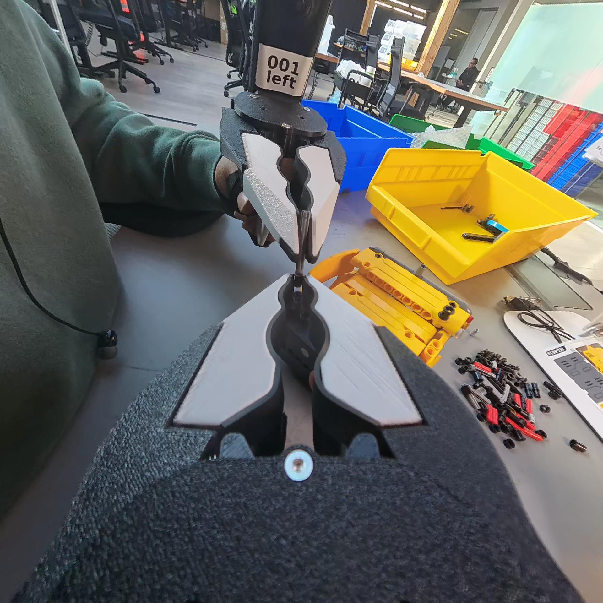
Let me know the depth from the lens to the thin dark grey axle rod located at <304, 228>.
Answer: 0.138 meters or so.
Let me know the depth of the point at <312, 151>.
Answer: 0.180 meters or so.
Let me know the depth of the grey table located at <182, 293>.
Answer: 0.257 meters or so.
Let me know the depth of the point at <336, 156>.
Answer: 0.186 meters or so.
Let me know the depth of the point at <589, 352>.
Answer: 0.302 meters or so.
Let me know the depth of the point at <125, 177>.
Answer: 0.286 meters or so.
